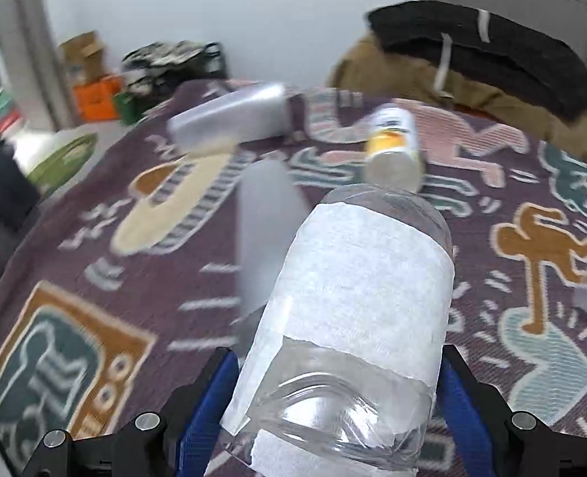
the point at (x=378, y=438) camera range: 74 mm
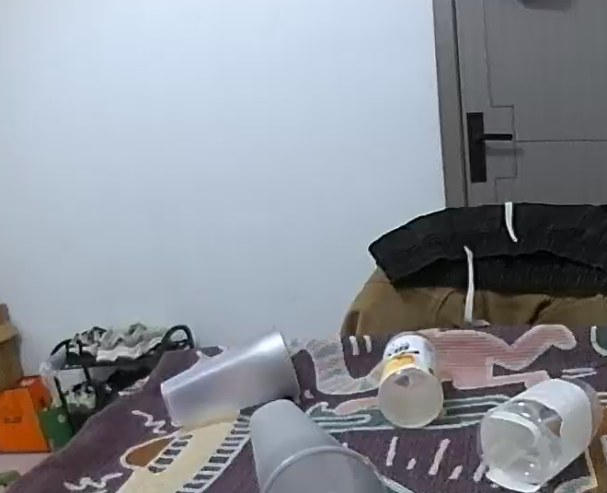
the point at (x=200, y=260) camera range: 2165 mm
